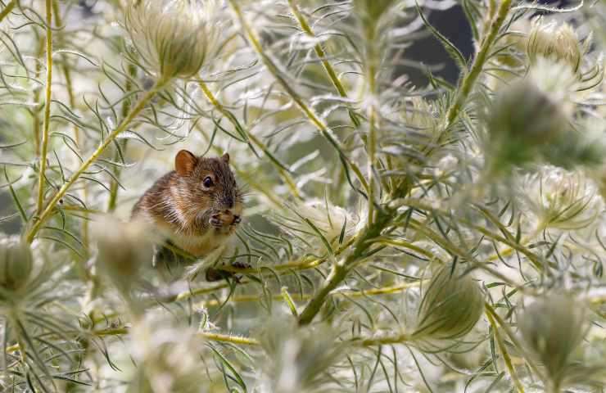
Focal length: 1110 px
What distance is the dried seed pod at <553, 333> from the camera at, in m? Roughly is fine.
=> 0.53 meters
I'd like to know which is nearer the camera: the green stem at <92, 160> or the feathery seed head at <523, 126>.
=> the feathery seed head
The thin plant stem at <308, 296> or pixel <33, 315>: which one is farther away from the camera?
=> the thin plant stem at <308, 296>
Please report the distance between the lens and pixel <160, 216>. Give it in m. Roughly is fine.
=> 0.96 meters
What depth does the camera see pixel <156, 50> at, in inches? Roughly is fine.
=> 25 inches
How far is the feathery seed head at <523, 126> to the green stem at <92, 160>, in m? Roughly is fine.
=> 0.29 meters
